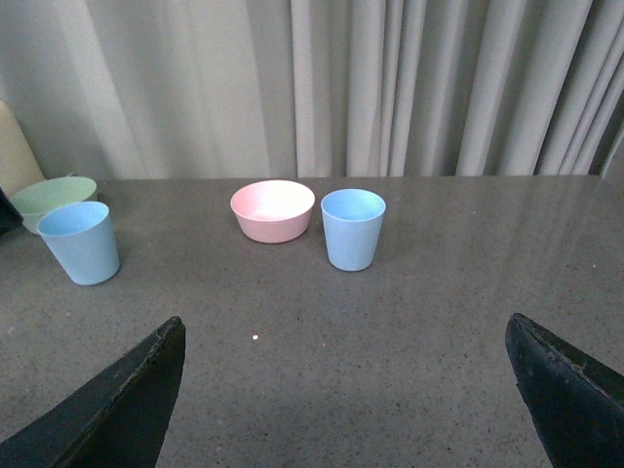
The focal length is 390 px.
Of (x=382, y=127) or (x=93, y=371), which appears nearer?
(x=93, y=371)

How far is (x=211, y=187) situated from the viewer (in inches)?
27.41

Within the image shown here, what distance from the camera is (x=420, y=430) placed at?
12.46 inches

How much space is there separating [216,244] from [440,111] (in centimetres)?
43.5

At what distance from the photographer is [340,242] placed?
1.514 ft

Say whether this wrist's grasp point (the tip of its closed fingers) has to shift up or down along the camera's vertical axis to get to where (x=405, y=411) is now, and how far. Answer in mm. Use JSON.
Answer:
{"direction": "down", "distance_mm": 126}

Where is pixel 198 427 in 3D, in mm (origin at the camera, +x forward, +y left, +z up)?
(320, 94, -157)

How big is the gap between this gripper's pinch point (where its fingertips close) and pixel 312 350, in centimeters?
30.0

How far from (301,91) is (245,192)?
19.4cm

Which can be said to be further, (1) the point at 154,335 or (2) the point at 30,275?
(2) the point at 30,275

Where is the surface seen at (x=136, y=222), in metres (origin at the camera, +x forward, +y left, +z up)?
(0.598, 0.272, 0.025)

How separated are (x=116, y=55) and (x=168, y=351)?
672 mm

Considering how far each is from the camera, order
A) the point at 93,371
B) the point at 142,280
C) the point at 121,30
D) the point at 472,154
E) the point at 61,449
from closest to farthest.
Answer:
the point at 61,449, the point at 93,371, the point at 142,280, the point at 121,30, the point at 472,154

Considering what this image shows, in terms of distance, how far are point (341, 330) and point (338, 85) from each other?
0.423m

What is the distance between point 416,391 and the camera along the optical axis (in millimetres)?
347

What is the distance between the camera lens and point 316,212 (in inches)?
24.38

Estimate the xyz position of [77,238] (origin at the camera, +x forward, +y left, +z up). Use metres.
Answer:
(0.425, 0.259, 0.000)

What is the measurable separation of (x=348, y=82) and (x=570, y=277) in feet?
1.419

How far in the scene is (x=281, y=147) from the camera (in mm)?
706

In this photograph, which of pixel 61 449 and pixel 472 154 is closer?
pixel 61 449

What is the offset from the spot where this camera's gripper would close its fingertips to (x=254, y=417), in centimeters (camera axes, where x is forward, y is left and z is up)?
(22.6, 5.6, -12.9)

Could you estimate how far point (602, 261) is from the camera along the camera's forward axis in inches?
19.90

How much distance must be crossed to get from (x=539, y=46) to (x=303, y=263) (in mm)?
501

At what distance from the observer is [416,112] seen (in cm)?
66.9

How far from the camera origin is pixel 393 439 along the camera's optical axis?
1.019 ft

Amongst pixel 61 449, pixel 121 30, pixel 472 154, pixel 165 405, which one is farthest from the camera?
pixel 472 154

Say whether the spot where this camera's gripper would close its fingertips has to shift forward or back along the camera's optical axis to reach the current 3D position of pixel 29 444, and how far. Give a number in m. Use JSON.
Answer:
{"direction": "back", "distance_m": 0.040}
